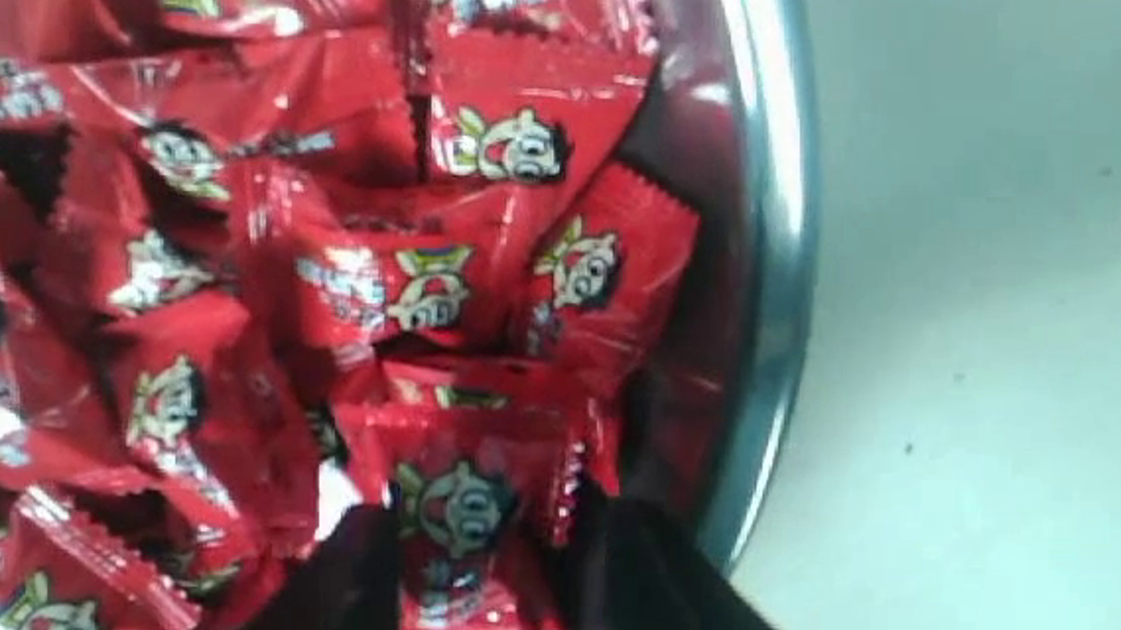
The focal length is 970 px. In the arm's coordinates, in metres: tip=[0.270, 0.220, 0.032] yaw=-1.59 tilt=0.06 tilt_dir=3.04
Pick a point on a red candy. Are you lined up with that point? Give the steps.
Red candy: pixel (611, 264)
Where the gripper would land: (505, 523)
Offset right in the image ≈ 0.014 m
Offset up in the image ≈ 0.029 m
Image right, in the arm's axes = (cos(yaw), sin(yaw)) = (cos(-1.59), sin(-1.59)) = (-0.019, -1.000)
Image up, in the arm's axes = (-sin(yaw), cos(yaw)) = (1.000, -0.019)
Move = offset right × image right + offset up × image up = 0.014 × (-0.019, -1.000) + 0.029 × (1.000, -0.019) = (0.029, -0.015) m
New position = tip + move = (0.270, 0.220) + (0.029, -0.015) = (0.299, 0.205) m
Length of the move = √(0.029² + (-0.015)²) = 0.033 m
Lined up (within 0.02 m)? 0.033 ≥ 0.02, so no
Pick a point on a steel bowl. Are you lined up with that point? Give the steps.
Steel bowl: pixel (724, 126)
Where the gripper would land: (505, 523)
Offset right in the image ≈ 0.025 m
Offset up in the image ≈ 0.051 m
Image right, in the arm's axes = (cos(yaw), sin(yaw)) = (cos(-1.59), sin(-1.59)) = (-0.019, -1.000)
Image up, in the arm's axes = (-sin(yaw), cos(yaw)) = (1.000, -0.019)
Move = offset right × image right + offset up × image up = 0.025 × (-0.019, -1.000) + 0.051 × (1.000, -0.019) = (0.051, -0.026) m
New position = tip + move = (0.270, 0.220) + (0.051, -0.026) = (0.321, 0.194) m
Length of the move = √(0.051² + (-0.026)²) = 0.057 m
Lined up (within 0.02 m)? 0.057 ≥ 0.02, so no
